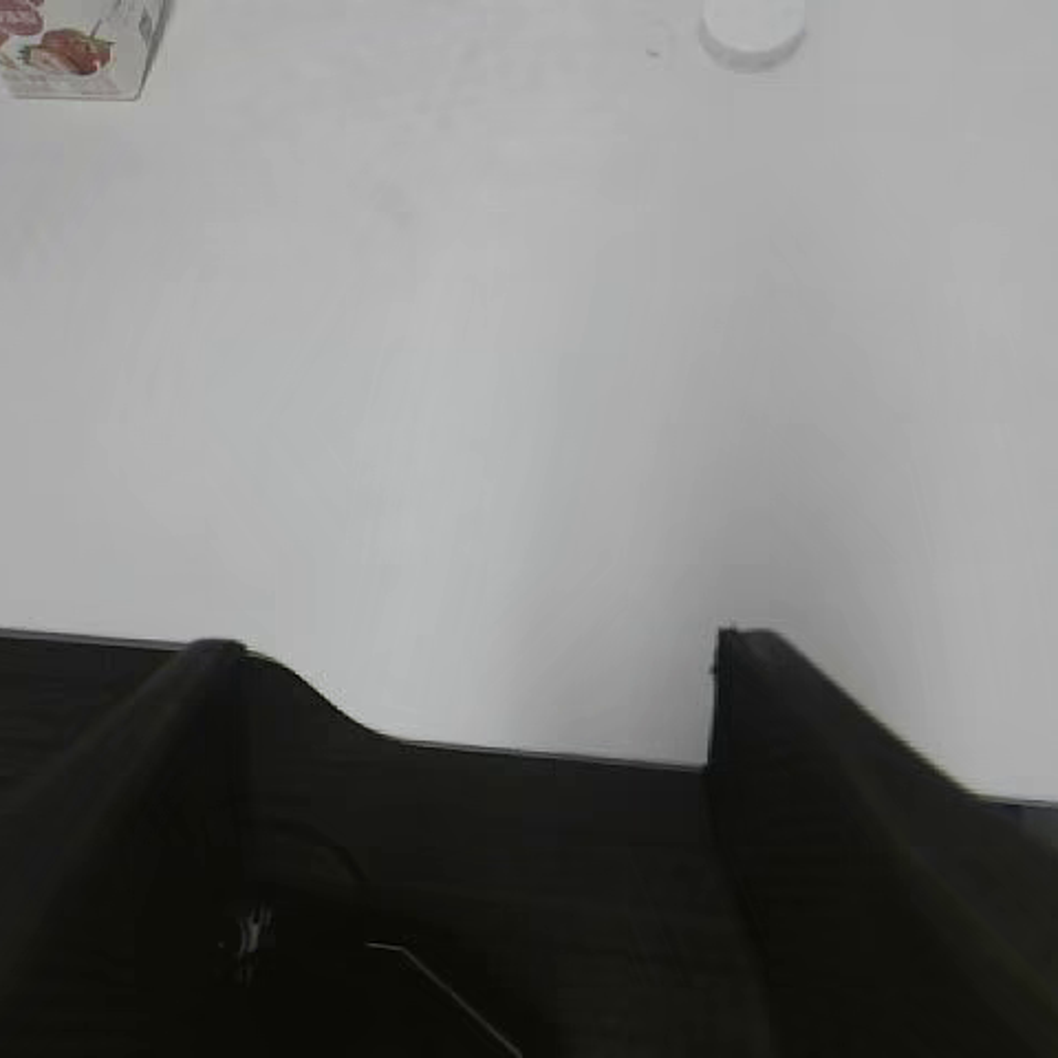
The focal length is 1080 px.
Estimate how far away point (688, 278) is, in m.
0.382
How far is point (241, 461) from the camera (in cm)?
37.4
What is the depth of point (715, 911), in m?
1.014
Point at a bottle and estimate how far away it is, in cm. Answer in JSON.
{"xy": [65, 51], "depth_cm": 40.5}
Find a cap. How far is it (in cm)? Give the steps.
Location: (754, 34)
Endpoints: (699, 36), (803, 36)
Span in the image = 803 - 699 = 104 px
Actual span ≈ 3.8 cm
Distance from the camera = focal length * actual span / span in the image = 1080 * 3.8 / 104 = 39.5 cm
